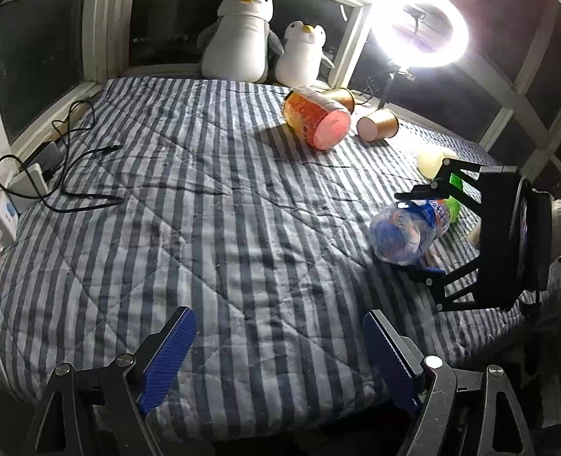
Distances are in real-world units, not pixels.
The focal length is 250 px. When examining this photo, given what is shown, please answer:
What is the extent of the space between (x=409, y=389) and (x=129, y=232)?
0.25 meters

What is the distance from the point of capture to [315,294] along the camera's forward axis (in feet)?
0.72

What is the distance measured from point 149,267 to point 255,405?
148mm

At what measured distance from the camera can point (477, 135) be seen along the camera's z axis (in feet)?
2.96

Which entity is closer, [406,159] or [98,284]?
[98,284]

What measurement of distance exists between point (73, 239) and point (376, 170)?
0.46m

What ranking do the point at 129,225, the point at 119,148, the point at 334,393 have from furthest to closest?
the point at 119,148 → the point at 129,225 → the point at 334,393

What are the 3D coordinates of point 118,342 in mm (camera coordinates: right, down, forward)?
(-130, 89, 149)

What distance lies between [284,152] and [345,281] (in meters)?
0.22

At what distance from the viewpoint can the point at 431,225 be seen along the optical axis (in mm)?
220

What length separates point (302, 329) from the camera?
7.77 inches

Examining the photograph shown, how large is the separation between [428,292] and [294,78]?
1.969 ft

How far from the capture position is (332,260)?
0.25 m

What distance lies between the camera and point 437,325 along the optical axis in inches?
8.93

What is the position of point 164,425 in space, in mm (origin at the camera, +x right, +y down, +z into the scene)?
(-87, 144, 121)

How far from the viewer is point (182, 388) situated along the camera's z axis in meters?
0.14

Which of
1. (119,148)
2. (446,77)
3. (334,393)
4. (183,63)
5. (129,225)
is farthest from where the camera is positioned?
(446,77)

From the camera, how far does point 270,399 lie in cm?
15.5

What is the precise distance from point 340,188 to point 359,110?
1.308ft

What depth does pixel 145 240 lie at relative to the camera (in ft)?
0.70

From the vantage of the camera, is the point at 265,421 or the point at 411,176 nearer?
the point at 265,421

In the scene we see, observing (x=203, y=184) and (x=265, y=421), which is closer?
(x=265, y=421)

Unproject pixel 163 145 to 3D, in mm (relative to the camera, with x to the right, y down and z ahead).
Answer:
(-168, -122, 312)
